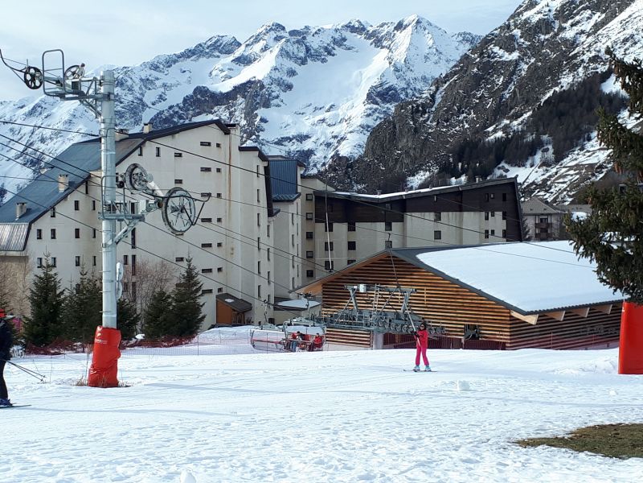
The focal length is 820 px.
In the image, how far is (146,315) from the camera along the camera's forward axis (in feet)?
150

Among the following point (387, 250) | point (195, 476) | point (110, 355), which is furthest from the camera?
point (387, 250)

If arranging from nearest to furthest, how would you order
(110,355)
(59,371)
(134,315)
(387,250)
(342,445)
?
1. (342,445)
2. (110,355)
3. (59,371)
4. (387,250)
5. (134,315)

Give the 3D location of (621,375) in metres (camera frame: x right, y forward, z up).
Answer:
(7.23, 19.72, -3.23)

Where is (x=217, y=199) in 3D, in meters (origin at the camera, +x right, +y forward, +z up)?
(-8.47, 66.56, 3.43)

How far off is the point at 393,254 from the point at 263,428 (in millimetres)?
23188

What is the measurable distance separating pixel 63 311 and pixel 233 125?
31771 millimetres

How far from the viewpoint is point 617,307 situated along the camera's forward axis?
1387 inches

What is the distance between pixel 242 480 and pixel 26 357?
2166cm

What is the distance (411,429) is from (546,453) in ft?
6.96

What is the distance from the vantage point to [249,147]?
67688 mm

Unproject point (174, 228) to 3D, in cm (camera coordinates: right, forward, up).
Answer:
(-345, 1923, 31)

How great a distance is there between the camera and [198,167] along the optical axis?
65312 mm

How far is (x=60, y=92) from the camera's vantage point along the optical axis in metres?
18.6

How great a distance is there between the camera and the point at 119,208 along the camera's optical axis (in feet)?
61.3

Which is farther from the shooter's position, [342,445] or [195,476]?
[342,445]

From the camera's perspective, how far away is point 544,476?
8656mm

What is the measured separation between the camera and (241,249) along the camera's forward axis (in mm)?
68125

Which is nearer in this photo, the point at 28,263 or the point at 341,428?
the point at 341,428

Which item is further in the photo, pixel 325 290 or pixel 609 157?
pixel 325 290

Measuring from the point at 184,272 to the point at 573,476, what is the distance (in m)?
56.3

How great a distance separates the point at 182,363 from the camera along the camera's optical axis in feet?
75.7

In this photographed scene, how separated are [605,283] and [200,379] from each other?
9211mm
